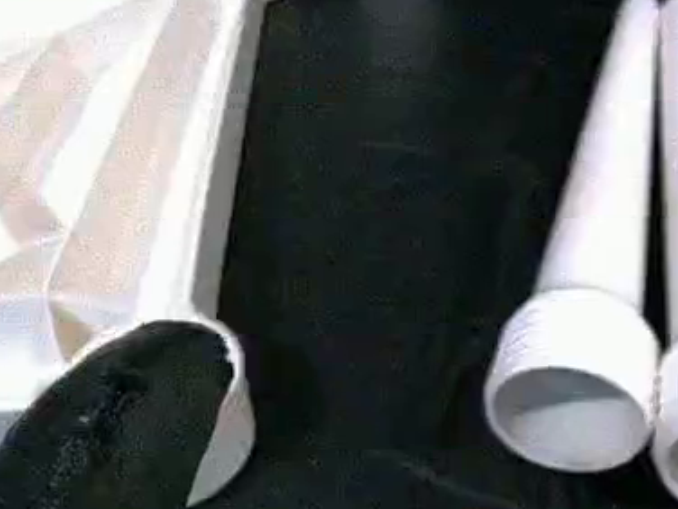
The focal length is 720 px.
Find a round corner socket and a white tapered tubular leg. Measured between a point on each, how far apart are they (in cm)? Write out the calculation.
Round corner socket: pixel (541, 410), depth ≈ 25.1 cm
White tapered tubular leg: pixel (586, 425), depth ≈ 24.6 cm
Gap across the image ≈ 1.5 cm
Depth gap = 25.1 - 24.6 = 0.5 cm
Distance = sqrt(gap across the image^2 + depth gap^2) = sqrt(1.5^2 + 0.5^2) = 1.6 cm
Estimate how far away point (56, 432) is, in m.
0.068
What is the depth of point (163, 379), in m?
0.082
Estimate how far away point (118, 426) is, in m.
0.071
